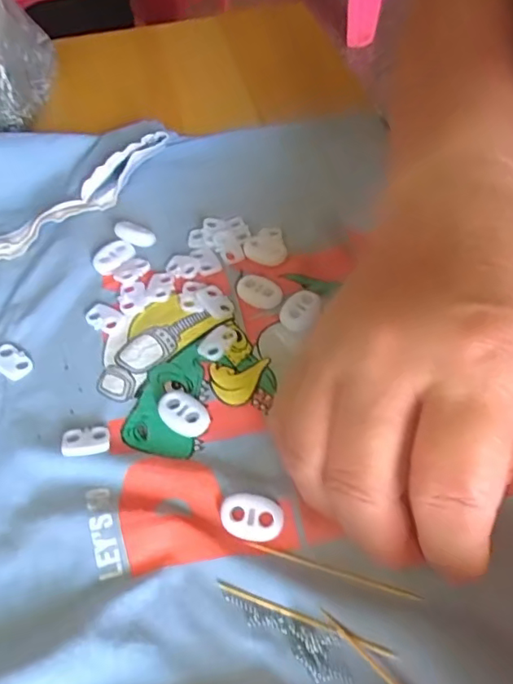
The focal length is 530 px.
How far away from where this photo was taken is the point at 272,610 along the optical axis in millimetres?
175

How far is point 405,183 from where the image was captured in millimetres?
200

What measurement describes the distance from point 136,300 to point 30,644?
0.476 feet

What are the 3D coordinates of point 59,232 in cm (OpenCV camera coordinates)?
(-10.2, -5.7, 27.6)

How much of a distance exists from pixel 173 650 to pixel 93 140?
27.0cm

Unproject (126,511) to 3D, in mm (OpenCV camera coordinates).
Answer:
(-47, 61, 190)

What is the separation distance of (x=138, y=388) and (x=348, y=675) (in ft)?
0.427

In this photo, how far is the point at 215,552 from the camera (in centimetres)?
18.3

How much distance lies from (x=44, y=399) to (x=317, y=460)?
128mm

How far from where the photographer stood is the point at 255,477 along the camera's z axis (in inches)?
7.89

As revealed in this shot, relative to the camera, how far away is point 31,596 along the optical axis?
180mm

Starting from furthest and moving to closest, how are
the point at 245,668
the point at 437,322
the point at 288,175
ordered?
the point at 288,175, the point at 245,668, the point at 437,322

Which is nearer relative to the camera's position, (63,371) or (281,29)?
(63,371)

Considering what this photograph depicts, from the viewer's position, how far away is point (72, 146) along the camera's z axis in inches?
12.15

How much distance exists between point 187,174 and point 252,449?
0.172m

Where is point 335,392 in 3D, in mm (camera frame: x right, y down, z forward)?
(23, 15, 155)

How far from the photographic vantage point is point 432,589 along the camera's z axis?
17.8 centimetres

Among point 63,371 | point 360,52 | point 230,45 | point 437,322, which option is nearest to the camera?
point 437,322

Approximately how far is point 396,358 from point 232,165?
20.3 cm

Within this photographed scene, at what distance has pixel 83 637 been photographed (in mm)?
165

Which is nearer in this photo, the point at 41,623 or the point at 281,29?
the point at 41,623

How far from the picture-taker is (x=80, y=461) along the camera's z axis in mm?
204

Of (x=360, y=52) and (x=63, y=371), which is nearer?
(x=63, y=371)
